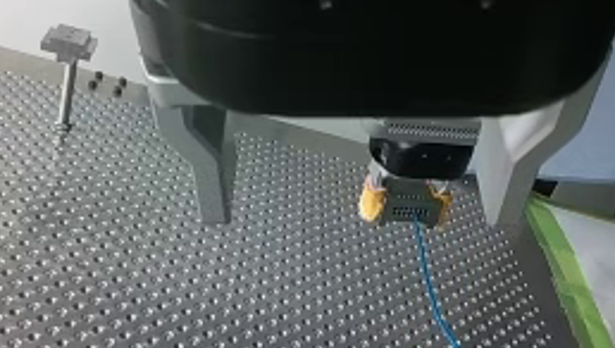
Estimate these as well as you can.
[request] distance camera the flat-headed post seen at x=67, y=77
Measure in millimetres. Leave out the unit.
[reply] 741
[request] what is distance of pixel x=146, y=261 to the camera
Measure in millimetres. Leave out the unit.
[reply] 621
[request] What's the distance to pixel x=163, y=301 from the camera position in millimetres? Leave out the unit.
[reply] 583
